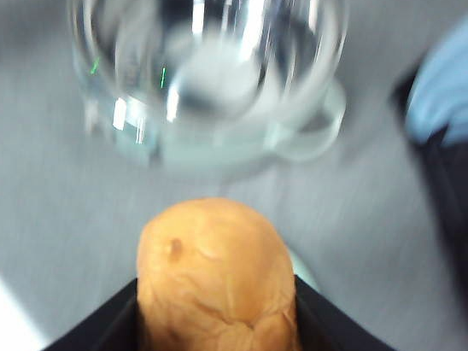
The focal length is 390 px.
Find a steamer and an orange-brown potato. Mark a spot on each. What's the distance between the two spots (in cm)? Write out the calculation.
Steamer: pixel (209, 72), depth ~ 44.4 cm
Orange-brown potato: pixel (218, 301), depth ~ 9.8 cm
Difference across the image ~ 17.1 cm
Depth difference = 44.4 - 9.8 = 34.6 cm
Distance = sqrt(difference across the image**2 + depth difference**2) = sqrt(17.1**2 + 34.6**2) = 38.6 cm
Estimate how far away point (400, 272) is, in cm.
43.3
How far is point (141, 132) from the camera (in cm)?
32.0
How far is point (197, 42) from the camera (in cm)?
44.8
